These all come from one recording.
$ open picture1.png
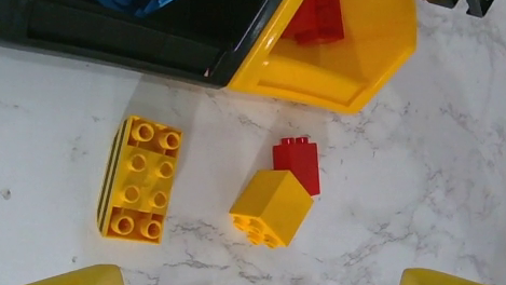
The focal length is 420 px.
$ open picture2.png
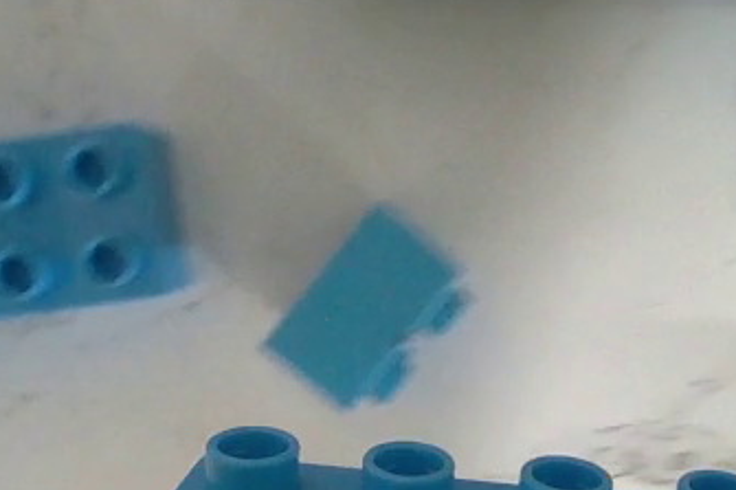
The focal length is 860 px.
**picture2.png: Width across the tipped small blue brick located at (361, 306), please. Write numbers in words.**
Two centimetres.

